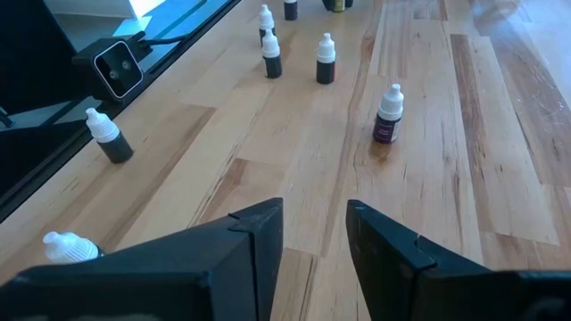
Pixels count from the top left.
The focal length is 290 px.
- tool tip to the white cap located at (70, 249) along axis (inches): 0.8
- distance, fingertips to the bottle located at (105, 133) (inches): 7.5
- required lateral move for the white cap located at (70, 249): left
- Wrist-cam up/down from the tool axis toward the white cap located at (70, 249): down
